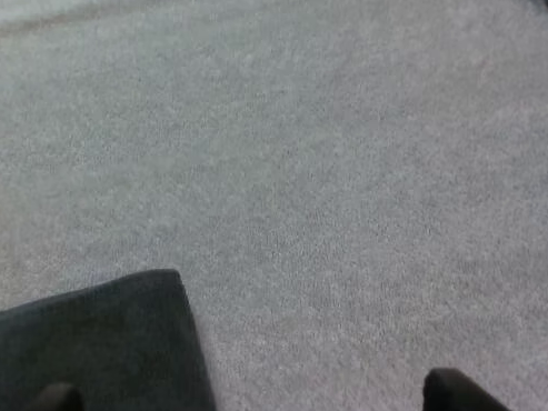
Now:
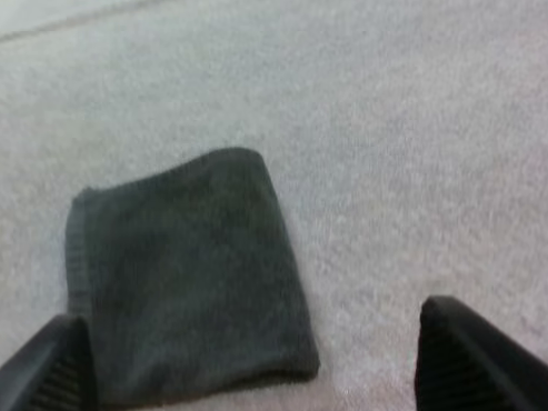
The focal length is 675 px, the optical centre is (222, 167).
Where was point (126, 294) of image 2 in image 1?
out of view
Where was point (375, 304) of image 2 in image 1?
out of view
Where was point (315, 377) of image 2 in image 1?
out of view
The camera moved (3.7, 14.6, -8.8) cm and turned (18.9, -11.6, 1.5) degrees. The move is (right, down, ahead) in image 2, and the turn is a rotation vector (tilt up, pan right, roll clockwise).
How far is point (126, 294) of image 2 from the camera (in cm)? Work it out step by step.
Same point in image 1: out of view, so can't triangulate
Estimated depth ~ 36.8 cm
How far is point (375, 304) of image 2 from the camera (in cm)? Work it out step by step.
Same point in image 1: out of view, so can't triangulate
Estimated depth ~ 37.0 cm
